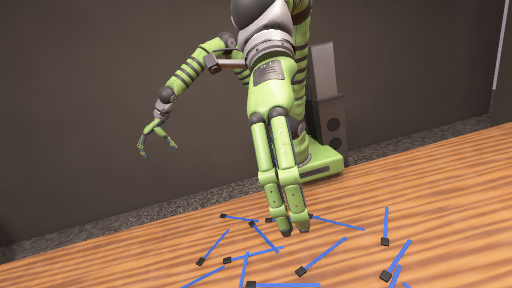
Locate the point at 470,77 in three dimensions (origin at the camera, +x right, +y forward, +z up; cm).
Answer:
(253.6, 267.8, 78.6)

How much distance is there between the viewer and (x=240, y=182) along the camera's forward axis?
2619mm

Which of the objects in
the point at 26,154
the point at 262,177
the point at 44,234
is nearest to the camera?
the point at 262,177

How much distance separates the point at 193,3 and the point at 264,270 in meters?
2.189

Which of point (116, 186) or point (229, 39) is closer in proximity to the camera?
point (229, 39)

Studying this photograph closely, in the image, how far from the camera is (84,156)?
228.3 centimetres

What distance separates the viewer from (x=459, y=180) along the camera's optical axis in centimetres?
78.4

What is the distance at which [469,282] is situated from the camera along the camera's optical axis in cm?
48.7

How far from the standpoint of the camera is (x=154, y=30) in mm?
2028

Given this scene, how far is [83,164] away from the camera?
2.306 metres

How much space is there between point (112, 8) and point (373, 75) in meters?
2.601

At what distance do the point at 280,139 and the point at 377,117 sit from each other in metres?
2.847

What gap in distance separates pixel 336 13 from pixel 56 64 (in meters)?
2.620

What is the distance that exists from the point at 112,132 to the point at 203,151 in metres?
0.902

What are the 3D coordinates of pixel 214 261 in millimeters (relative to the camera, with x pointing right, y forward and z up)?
(-126, 689, -357)

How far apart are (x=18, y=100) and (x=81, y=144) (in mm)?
605

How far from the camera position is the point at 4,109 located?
6.704 ft

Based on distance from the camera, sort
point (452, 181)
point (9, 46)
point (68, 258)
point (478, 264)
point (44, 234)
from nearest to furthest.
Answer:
1. point (478, 264)
2. point (452, 181)
3. point (68, 258)
4. point (9, 46)
5. point (44, 234)

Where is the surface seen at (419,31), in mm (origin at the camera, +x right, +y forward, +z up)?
(1736, 2405, 1195)

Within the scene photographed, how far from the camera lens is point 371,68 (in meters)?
2.454

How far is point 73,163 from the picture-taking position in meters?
2.288

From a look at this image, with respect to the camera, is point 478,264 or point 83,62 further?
point 83,62

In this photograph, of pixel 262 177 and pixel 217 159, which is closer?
pixel 262 177
